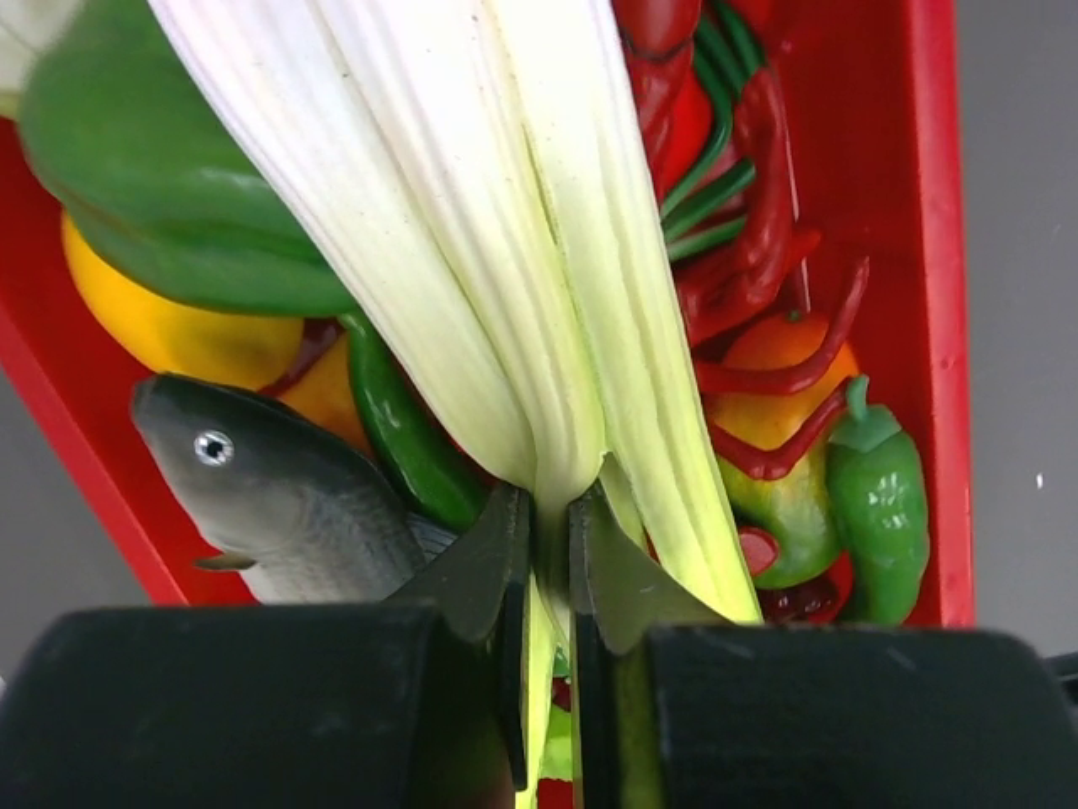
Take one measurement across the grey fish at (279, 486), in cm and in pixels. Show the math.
Real size ~ 5.2 cm
Opposite edges: (230, 568), (315, 427)
Apparent size = sqrt((315 - 230)**2 + (568 - 427)**2) = 165 px
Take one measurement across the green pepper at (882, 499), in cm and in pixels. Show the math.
Real size ~ 3.0 cm
Opposite edges: (830, 505), (924, 495)
Apparent size = sqrt((924 - 830)**2 + (505 - 495)**2) = 95 px
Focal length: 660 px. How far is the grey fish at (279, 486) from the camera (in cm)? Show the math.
Distance from the camera = focal length * real size / apparent size = 660 * 5.2 / 165 = 20.8 cm
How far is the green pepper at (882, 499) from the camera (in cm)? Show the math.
Distance from the camera = focal length * real size / apparent size = 660 * 3.0 / 95 = 20.8 cm
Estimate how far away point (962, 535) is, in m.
0.235
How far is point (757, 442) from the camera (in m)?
0.223
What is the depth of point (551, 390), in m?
0.117
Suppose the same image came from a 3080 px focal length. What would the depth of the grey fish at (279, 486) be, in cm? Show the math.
Distance from the camera = focal length * real size / apparent size = 3080 * 5.2 / 165 = 97.1 cm
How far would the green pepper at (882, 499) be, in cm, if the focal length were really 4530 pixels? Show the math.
Distance from the camera = focal length * real size / apparent size = 4530 * 3.0 / 95 = 143.1 cm
